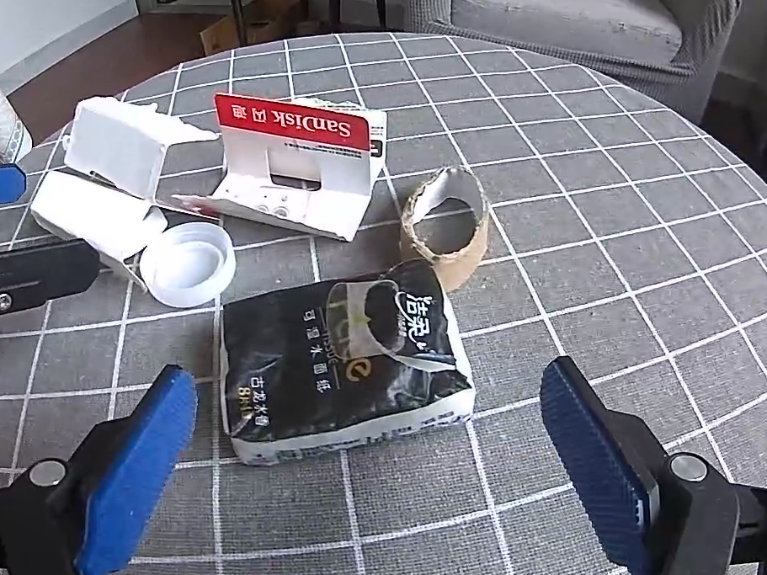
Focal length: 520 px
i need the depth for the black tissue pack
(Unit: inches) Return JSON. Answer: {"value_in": 5.9}
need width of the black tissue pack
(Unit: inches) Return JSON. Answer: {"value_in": 2.8}
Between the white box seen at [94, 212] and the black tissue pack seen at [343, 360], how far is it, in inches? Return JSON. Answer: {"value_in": 4.6}
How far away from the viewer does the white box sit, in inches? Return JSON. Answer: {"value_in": 7.4}
